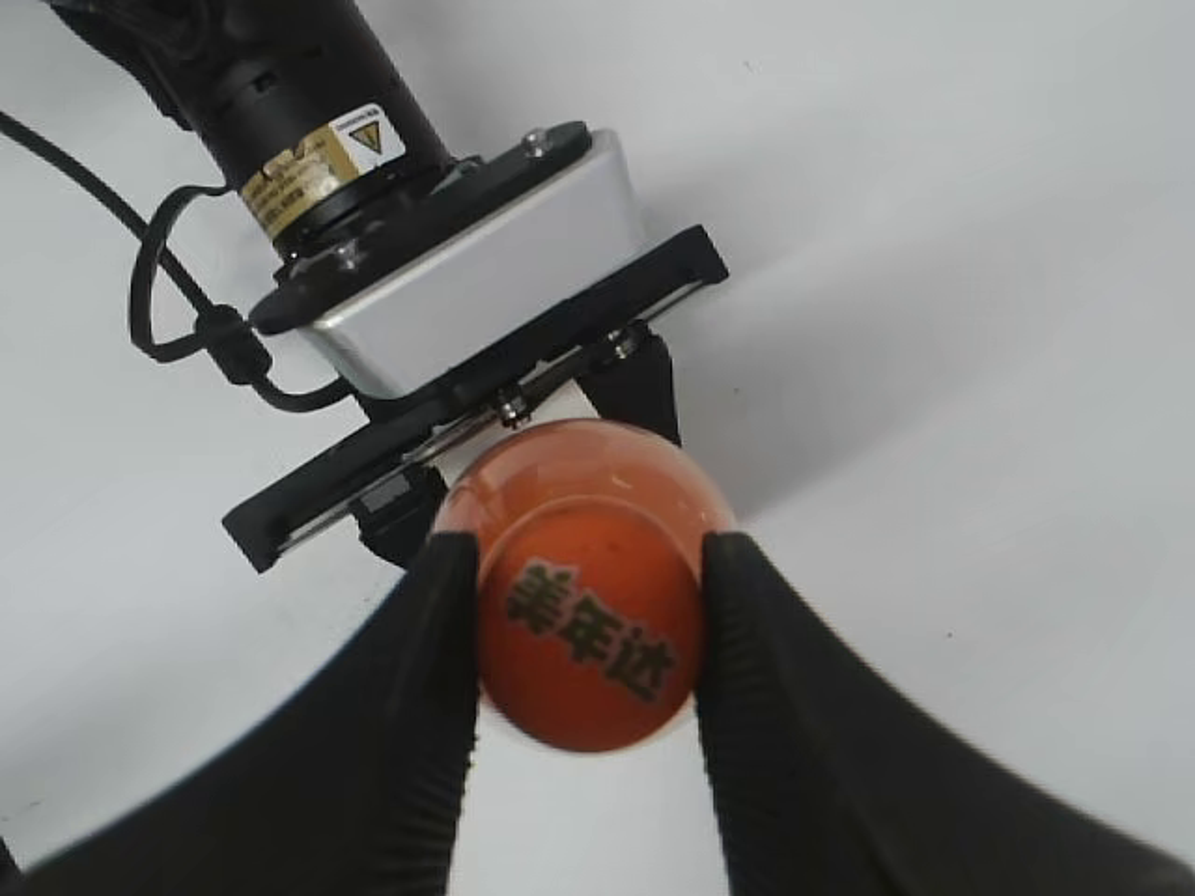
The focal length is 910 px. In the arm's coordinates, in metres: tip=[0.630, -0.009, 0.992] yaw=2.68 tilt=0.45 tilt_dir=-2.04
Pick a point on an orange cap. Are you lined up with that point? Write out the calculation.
Orange cap: at (589, 630)
Going straight down, the gripper lands at: (592, 609)
Gap right in the picture ≈ -0.001 m
Gap up in the picture ≈ 0.000 m
Picture right, in the arm's axes = (cos(yaw), sin(yaw)) = (cos(2.68), sin(2.68)) = (-0.895, 0.445)
Picture up, in the arm's axes = (-sin(yaw), cos(yaw)) = (-0.445, -0.895)
Move = gap right × picture right + gap up × picture up = -0.001 × (-0.895, 0.445) + 0.000 × (-0.445, -0.895) = (0.001, 0.000) m
Target = tip + move = (0.630, -0.009) + (0.001, 0.000) = (0.631, -0.009) m
Distance to move = √(0.001² + 0.000²) = 0.001 m
Lined up (within 0.02 m)? 0.001 < 0.02, so yes
